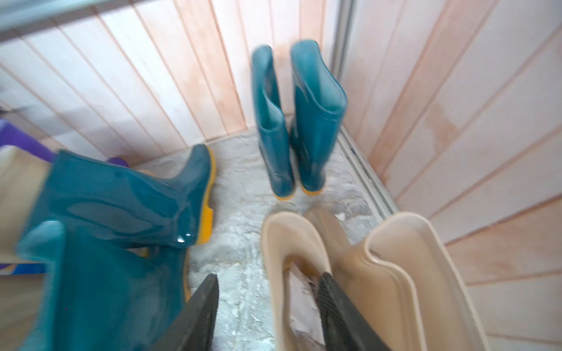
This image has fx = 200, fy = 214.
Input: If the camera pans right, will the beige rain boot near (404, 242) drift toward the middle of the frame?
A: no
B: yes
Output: B
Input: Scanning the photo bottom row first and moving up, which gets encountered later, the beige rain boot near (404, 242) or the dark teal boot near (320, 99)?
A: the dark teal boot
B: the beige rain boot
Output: A
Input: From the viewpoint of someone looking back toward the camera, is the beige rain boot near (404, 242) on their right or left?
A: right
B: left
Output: B
